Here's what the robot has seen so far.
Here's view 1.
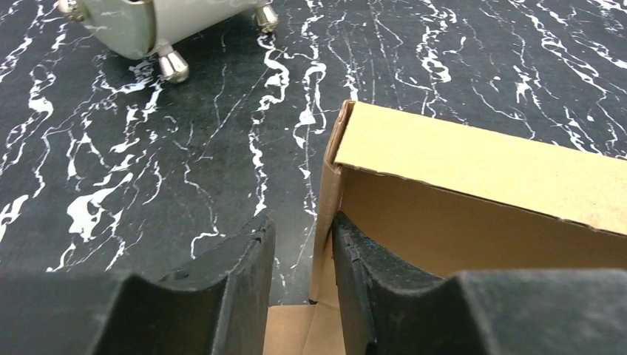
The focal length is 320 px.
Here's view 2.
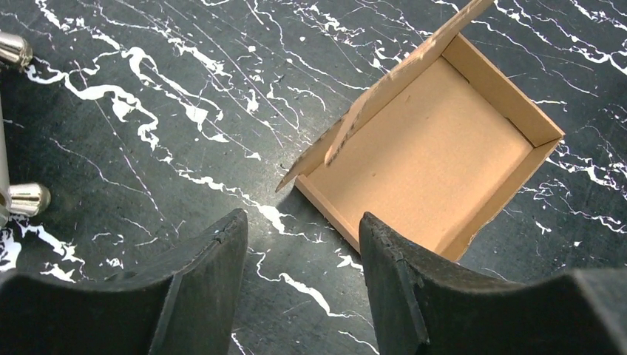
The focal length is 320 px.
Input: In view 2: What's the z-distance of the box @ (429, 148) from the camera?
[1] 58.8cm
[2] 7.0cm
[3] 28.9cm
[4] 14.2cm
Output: [3]
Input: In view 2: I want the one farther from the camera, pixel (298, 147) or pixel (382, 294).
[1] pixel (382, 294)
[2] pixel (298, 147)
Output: [2]
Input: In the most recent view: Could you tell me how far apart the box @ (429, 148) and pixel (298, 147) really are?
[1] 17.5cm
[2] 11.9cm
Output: [2]
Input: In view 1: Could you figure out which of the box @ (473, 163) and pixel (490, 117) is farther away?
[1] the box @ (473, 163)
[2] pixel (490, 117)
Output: [2]
